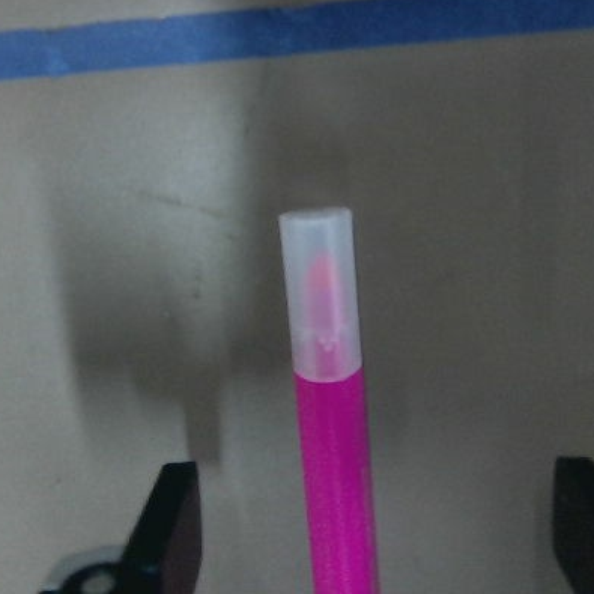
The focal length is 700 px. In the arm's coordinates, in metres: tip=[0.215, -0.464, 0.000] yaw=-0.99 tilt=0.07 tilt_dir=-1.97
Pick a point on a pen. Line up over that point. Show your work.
Pen: at (318, 236)
Going straight down, the gripper lands at: (371, 476)
Offset right in the image ≈ -0.011 m
Offset up in the image ≈ 0.058 m
Image right, in the arm's axes = (cos(yaw), sin(yaw)) = (cos(-0.99), sin(-0.99)) = (0.549, -0.836)
Image up, in the arm's axes = (-sin(yaw), cos(yaw)) = (0.836, 0.549)
Move = offset right · image right + offset up · image up = -0.011 · (0.549, -0.836) + 0.058 · (0.836, 0.549) = (0.042, 0.041) m
Goal = tip + move = (0.215, -0.464) + (0.042, 0.041) = (0.257, -0.423) m
Distance to move = √(0.042² + 0.041²) = 0.059 m
Lined up to begin with (within 0.02 m)? 0.059 ≥ 0.02, so no
